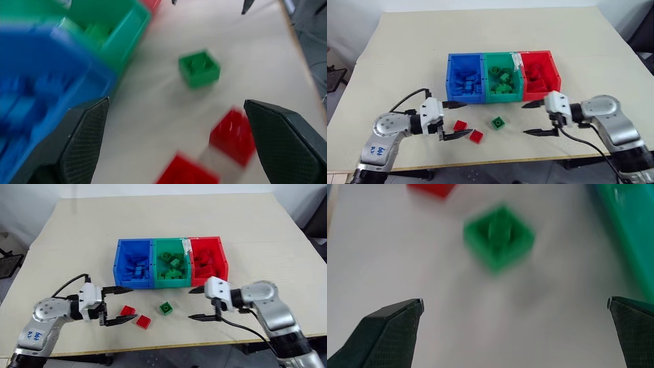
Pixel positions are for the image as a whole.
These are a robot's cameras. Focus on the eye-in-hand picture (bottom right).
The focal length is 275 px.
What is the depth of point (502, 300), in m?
0.181
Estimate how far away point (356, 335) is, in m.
0.070
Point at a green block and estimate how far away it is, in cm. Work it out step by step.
Position in the image: (498, 236)
Edge pixels: (475, 255), (520, 219)
Size in pixels = √((520 − 475)² + (255 − 219)²) = 58 px
Physical size ≈ 4.1 cm
Depth = focal length × physical size / size in pixels = 275 × 4.1 / 58 = 19.4 cm
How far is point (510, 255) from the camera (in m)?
0.186
